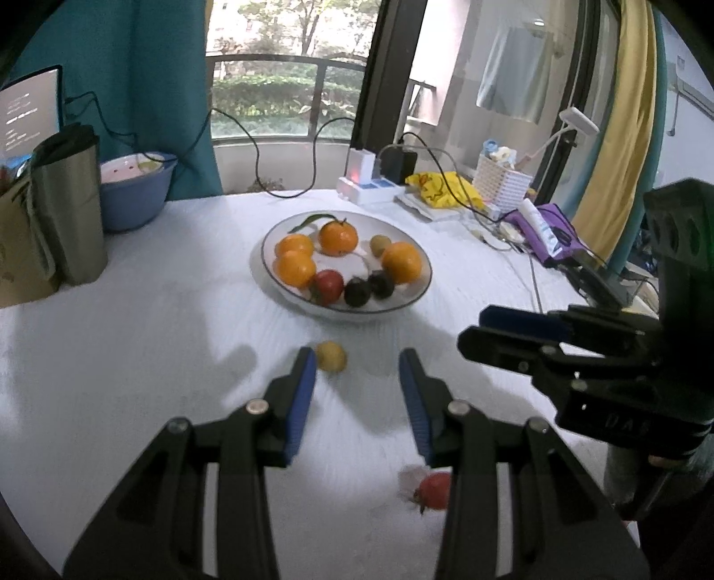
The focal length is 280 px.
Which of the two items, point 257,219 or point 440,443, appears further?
point 257,219

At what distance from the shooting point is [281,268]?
242 millimetres

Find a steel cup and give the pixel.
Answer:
(73, 210)

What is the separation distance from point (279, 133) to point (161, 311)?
1885 millimetres

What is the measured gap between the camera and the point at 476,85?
156.7 centimetres

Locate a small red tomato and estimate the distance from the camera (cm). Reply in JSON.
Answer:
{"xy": [433, 490], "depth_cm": 12.6}

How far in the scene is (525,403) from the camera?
20.2 cm

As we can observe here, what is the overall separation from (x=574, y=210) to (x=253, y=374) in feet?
4.600

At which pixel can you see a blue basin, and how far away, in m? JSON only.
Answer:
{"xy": [134, 196], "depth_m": 0.240}

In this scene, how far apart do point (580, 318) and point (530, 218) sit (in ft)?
1.265

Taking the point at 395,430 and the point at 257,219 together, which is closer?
the point at 395,430

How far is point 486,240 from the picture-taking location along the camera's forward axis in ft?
1.374

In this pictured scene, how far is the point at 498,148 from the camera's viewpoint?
0.464 metres

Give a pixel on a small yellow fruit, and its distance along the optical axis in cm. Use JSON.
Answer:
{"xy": [331, 355], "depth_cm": 19.4}

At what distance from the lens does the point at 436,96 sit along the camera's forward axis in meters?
1.758

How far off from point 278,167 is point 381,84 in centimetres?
142.9

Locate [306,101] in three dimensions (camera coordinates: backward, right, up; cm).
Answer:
(-158.3, -33.9, 131.7)

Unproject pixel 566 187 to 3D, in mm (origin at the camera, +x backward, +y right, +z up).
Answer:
(-941, 1002, 477)

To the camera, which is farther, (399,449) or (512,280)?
(512,280)

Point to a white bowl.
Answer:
(400, 304)

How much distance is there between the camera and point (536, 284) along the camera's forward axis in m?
0.353

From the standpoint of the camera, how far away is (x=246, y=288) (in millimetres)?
251
